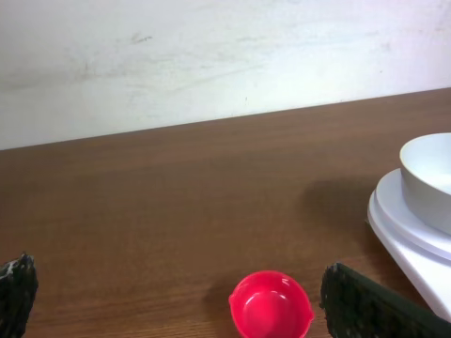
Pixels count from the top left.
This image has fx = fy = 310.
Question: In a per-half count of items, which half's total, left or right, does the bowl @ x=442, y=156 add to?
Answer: Right.

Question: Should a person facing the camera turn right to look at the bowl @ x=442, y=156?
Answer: No.

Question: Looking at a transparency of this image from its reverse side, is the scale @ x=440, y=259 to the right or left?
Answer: Left.

